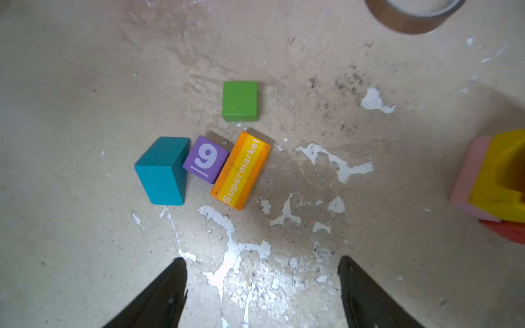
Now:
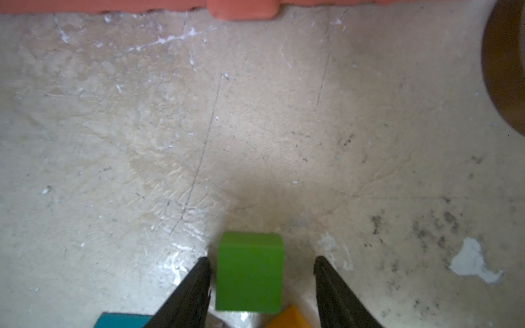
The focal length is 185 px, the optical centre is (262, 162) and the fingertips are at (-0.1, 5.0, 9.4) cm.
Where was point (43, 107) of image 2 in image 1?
[136, 35]
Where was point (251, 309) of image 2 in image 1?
[241, 114]
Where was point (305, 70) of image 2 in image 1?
[267, 8]
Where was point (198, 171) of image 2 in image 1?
[212, 60]
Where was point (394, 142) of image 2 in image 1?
[319, 39]
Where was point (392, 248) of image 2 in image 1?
[323, 95]
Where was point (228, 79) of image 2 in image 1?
[227, 15]
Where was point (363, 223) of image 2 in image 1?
[305, 82]
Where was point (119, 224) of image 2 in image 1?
[171, 89]
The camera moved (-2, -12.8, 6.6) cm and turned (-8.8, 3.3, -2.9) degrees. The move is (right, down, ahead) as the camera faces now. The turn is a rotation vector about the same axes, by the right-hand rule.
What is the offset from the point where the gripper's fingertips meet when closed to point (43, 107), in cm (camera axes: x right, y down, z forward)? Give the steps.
Same point in image 1: (136, 35)
Lens distortion: small, but non-square pixels can throw off triangulation
Depth: about 9.3 cm
Right of the camera: about -11.0 cm
Down from the camera: about -2.6 cm
From the fingertips = (right, down, depth) - fingertips = (-11.0, -2.6, 9.3) - (-0.1, 5.0, 9.4) = (-10.9, -7.6, -0.1) cm
Is that point where the fingertips would close? no
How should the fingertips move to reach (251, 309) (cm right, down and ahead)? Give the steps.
Same point in image 1: (241, 114)
Lens distortion: small
With the camera's turn undone = (241, 114) rotated by (8.8, -3.3, 2.9) degrees = (232, 80)
Shift in y = 80 - 309 = -229 px
Pixels from centre = 80 - 162 = -82 px
Depth = (focal length * move down - pixels from centre * move ahead) / shift = (185 * (-12.8) - (-82) * 6.6) / (-229) = (-2368 - (-541.2)) / (-229) = -1826.8 / (-229) = 8.0 cm
Right of the camera: about -0.5 cm
Down from the camera: about 5.9 cm
From the fingertips = (right, down, depth) - fingertips = (-0.5, 5.9, 8.0) - (-0.1, 5.0, 9.4) = (-0.4, 0.9, -1.4) cm
Is that point where the fingertips would close? yes
